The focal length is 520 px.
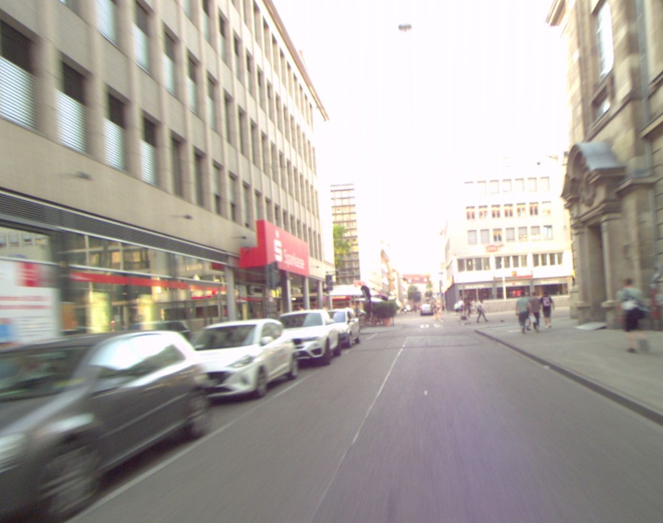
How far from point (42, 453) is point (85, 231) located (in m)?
9.99

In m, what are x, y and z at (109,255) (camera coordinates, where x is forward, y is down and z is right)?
(15.45, -0.07, -5.76)

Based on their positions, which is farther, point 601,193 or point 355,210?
point 355,210

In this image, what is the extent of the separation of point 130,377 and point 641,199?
51.6ft

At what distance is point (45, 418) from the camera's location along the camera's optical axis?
4679 millimetres

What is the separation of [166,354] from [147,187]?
1077 cm

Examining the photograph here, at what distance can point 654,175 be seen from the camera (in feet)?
50.9

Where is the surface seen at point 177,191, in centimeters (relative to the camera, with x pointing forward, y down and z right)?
(1933, -229, -498)

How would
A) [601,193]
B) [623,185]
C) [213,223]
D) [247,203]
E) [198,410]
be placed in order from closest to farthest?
[198,410], [623,185], [601,193], [213,223], [247,203]

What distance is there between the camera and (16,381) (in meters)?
6.25

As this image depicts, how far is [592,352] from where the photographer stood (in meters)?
12.5

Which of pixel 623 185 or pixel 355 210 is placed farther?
pixel 355 210

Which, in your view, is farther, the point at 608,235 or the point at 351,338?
the point at 351,338

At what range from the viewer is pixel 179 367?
6.98 meters

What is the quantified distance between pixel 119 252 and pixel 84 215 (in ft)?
8.57

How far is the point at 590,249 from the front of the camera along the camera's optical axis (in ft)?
65.0

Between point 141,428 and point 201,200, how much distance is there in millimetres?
16007

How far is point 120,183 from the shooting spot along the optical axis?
49.4ft

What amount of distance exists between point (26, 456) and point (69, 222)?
972 cm

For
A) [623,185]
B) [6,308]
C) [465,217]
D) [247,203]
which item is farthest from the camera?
[465,217]

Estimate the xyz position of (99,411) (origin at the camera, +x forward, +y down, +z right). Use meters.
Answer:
(5.03, 1.37, -2.02)

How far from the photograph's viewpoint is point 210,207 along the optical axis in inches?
821

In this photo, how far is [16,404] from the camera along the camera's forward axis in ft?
20.5
